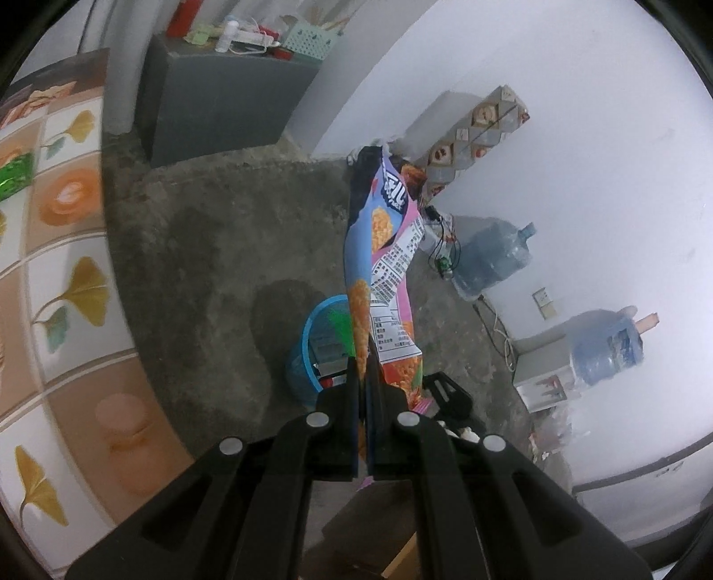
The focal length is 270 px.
point x=399, y=402 camera range (mm)	93
point x=518, y=333 camera range (mm)	1372
point x=372, y=491 camera range (mm)	611
point x=491, y=399 camera range (mm)	1070
point x=301, y=398 camera range (mm)	606
